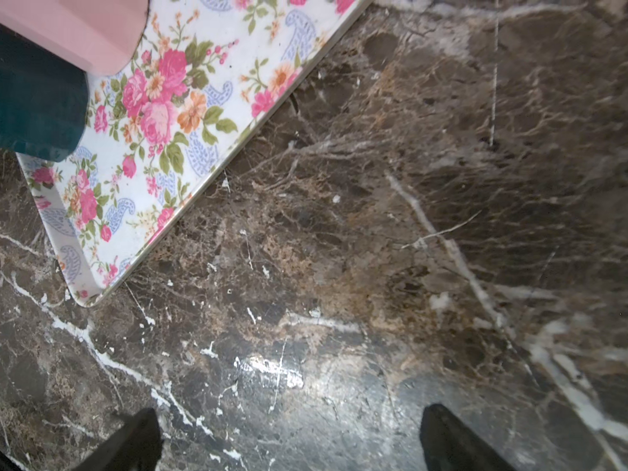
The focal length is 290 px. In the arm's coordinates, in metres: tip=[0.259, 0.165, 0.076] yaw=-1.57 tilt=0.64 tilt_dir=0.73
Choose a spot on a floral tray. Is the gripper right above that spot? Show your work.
Floral tray: pixel (222, 56)
Going straight down, the gripper lands at: (344, 357)
Gap right in the image ≈ -0.074 m
Gap up in the image ≈ 0.163 m
Image right, in the arm's axes = (cos(yaw), sin(yaw)) = (cos(-1.57), sin(-1.57)) = (0.001, -1.000)
Image up, in the arm's axes = (-sin(yaw), cos(yaw)) = (1.000, 0.001)
Move = gap right · image right + gap up · image up = -0.074 · (0.001, -1.000) + 0.163 · (1.000, 0.001) = (0.163, 0.074) m
Goal = tip + move = (0.259, 0.165) + (0.163, 0.074) = (0.422, 0.239) m
Distance to move = √(0.163² + 0.074²) = 0.179 m
Lined up (within 0.02 m)? 0.179 ≥ 0.02, so no
